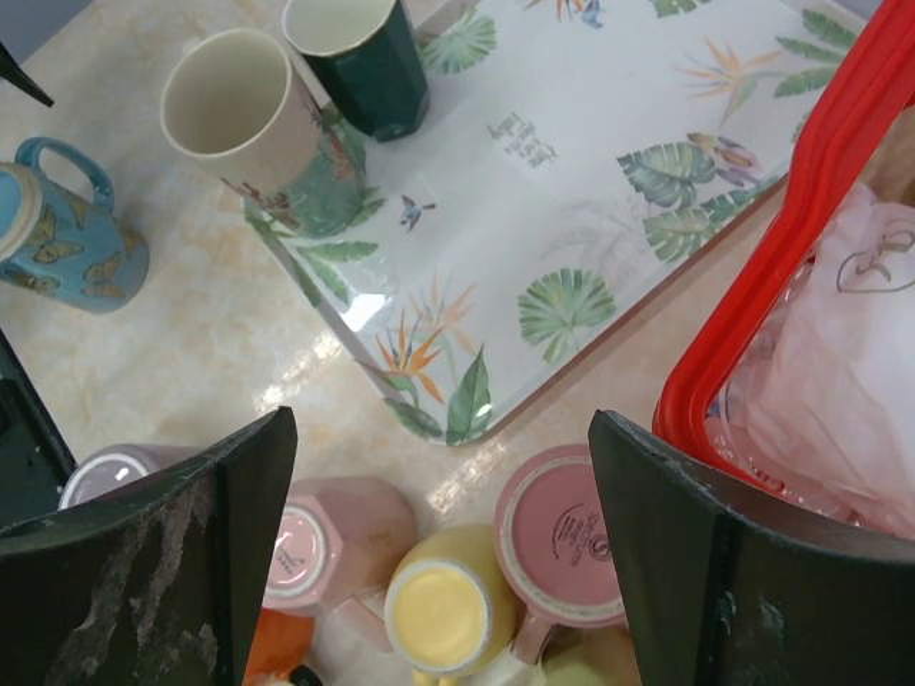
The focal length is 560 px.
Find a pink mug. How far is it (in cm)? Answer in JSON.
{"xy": [554, 556], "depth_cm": 26.9}
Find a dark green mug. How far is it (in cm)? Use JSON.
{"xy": [358, 43], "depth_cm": 36.1}
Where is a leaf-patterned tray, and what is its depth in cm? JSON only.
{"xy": [598, 135], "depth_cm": 43.6}
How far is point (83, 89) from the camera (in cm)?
57.0
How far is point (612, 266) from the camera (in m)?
0.409
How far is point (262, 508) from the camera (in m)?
0.121
